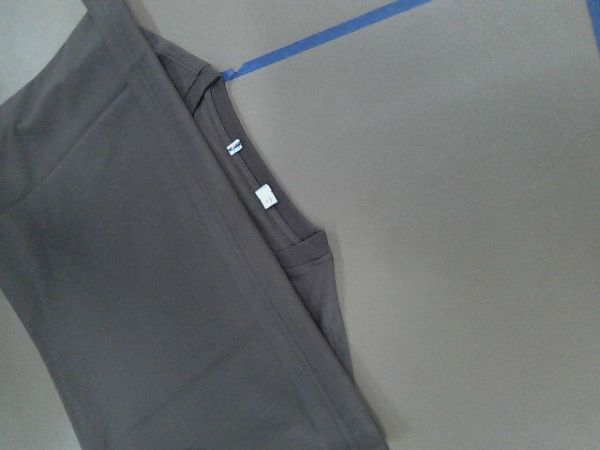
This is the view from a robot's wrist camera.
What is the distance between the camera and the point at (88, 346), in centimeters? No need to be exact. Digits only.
44
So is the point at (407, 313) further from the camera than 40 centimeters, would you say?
no
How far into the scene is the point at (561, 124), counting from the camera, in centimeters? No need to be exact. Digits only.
29
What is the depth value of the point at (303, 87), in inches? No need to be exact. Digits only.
14
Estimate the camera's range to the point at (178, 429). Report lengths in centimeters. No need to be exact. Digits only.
40
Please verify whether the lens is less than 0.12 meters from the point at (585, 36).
no
